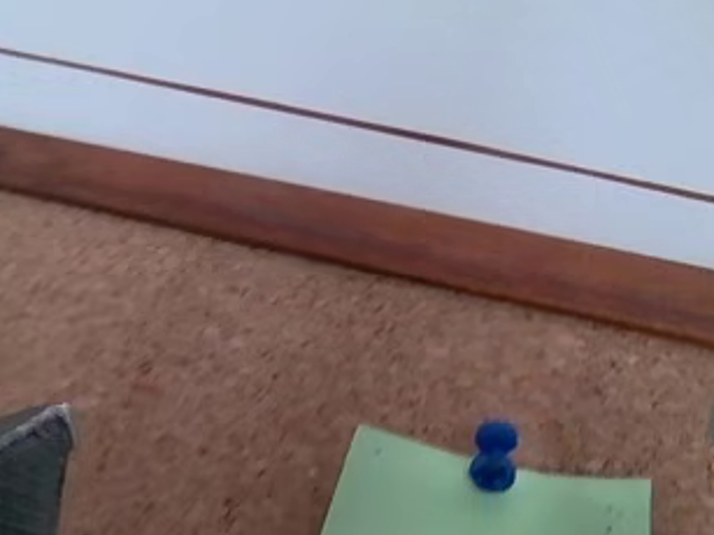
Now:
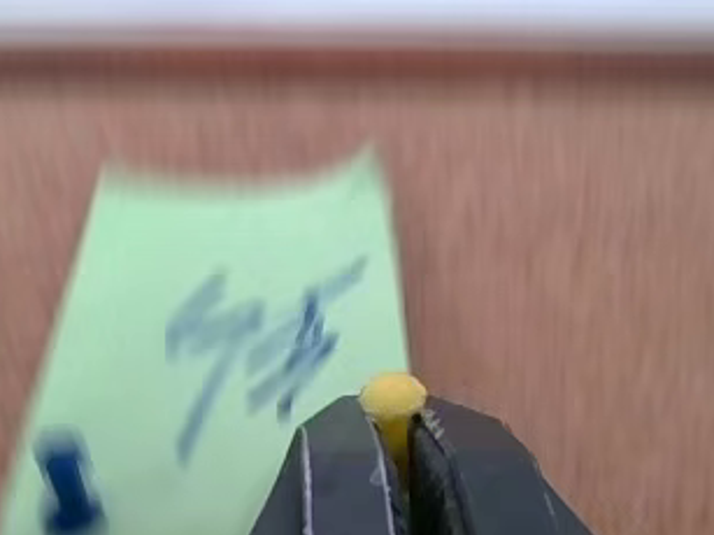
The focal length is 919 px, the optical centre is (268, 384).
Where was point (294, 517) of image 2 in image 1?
on the gripper
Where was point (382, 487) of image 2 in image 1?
out of view
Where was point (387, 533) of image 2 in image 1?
out of view
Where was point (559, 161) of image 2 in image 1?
out of view
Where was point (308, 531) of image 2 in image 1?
out of view
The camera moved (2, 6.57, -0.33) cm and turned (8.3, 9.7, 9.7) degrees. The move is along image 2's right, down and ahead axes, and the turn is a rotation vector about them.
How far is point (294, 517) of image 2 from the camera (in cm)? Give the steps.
Same point in image 1: it moves with the camera, so can't triangulate
Depth ≈ 7.6 cm
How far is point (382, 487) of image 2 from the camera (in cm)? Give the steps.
Same point in image 1: out of view, so can't triangulate
Depth ≈ 7.8 cm
